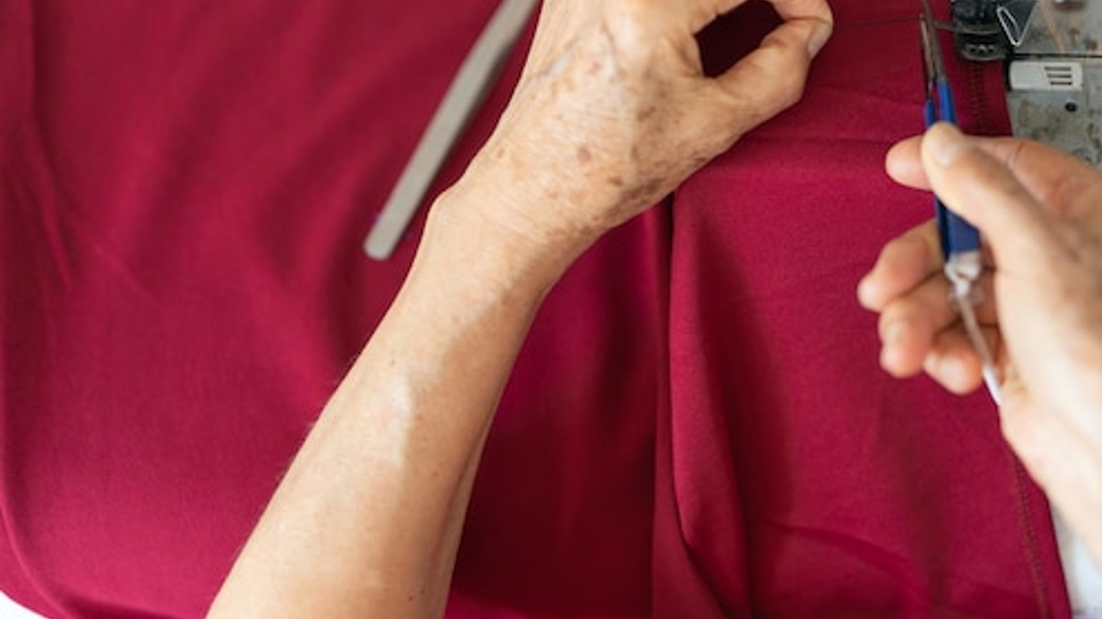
Can you tell me whether the blue plastic handle or the silver metal bar is closer to the camera?
blue plastic handle
If I drew a straight line from the silver metal bar at (464, 99) to the blue plastic handle at (947, 217), how long would it be, in cm? Just the number.
25.7
